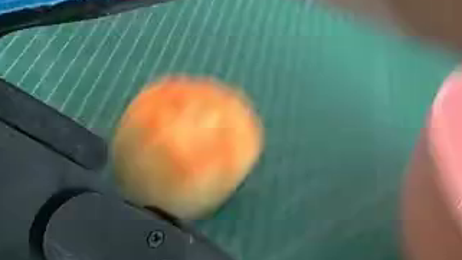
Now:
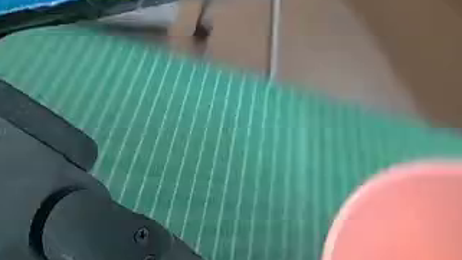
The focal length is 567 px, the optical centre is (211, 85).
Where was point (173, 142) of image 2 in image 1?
[273, 58]
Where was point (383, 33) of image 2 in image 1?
[408, 13]
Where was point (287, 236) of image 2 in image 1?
[370, 139]
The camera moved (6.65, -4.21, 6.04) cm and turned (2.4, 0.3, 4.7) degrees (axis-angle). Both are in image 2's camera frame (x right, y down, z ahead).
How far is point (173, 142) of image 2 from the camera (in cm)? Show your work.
Match in image 1: (273, 58)
Lens distortion: small
Corrected for the turn = (273, 58) rotated by (-2.4, -0.3, -4.7) degrees = (268, 77)
Disparity in x = 268 - 173 = 95 px
Pixels from centre = 268 - 211 = 57 px
Depth = (focal length × move right - pixels from centre × move ahead) / disparity = (567 × 6.65 - 57 × 6.04) / 95 = (3770.55 - 344.28) / 95 = 3426.27 / 95 = 36.1 cm
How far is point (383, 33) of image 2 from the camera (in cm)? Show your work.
Match in image 1: (408, 13)
Lens distortion: small
Corrected for the turn = (408, 13) rotated by (-2.4, -0.3, -4.7) degrees = (398, 21)
Disparity in x = 398 - 383 = 15 px
Pixels from centre = 398 - 211 = 187 px
Depth = (focal length × move right - pixels from centre × move ahead) / disparity = (567 × 6.65 - 187 × 6.04) / 15 = (3770.55 - 1129.48) / 15 = 2641.07 / 15 = 176.1 cm
